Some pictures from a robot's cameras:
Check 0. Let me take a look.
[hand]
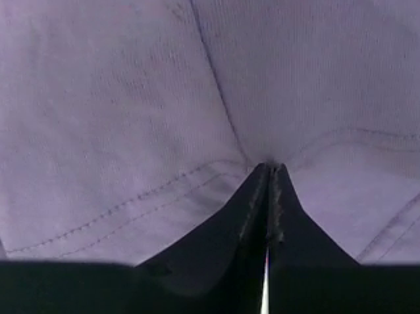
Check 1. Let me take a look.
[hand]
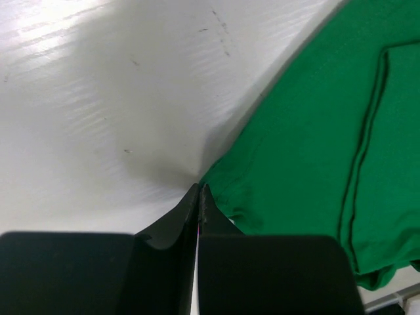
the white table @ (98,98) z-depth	0.11m.
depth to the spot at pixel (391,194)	0.18m.
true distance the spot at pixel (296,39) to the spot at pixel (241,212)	0.10m.
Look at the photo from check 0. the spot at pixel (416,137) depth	0.15m.
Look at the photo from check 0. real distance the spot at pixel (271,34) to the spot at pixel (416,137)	0.06m.
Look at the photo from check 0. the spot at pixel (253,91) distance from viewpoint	0.13m.
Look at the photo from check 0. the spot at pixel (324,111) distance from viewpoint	0.14m.
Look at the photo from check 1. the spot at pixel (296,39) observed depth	0.12m.
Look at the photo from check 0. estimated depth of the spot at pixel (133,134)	0.14m.
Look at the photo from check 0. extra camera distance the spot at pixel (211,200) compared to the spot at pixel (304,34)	0.04m.
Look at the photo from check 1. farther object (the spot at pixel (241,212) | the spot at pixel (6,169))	The spot at pixel (241,212).
